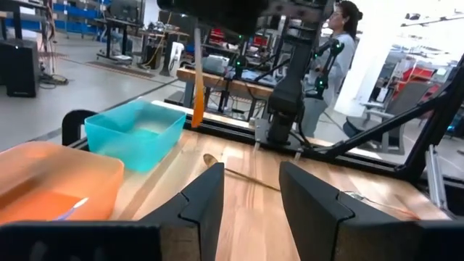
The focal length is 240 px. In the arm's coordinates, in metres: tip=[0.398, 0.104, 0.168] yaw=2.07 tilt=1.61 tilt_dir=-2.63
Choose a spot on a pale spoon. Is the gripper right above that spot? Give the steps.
Pale spoon: at (73, 210)
Where the gripper would land: below the picture
Offset right in the picture ≈ -0.134 m
Offset up in the picture ≈ 0.078 m
Picture right, in the arm's axes = (cos(yaw), sin(yaw)) = (cos(2.07), sin(2.07)) = (-0.479, 0.878)
Picture up, in the arm's axes = (-sin(yaw), cos(yaw)) = (-0.878, -0.479)
Move = offset right × picture right + offset up × picture up = -0.134 × (-0.479, 0.878) + 0.078 × (-0.878, -0.479) = (-0.004, -0.155) m
New position = tip + move = (0.398, 0.104) + (-0.004, -0.155) = (0.394, -0.051) m
Distance to move = √((-0.004)² + (-0.155)²) = 0.155 m
Lined up (within 0.02 m)? 0.155 ≥ 0.02, so no
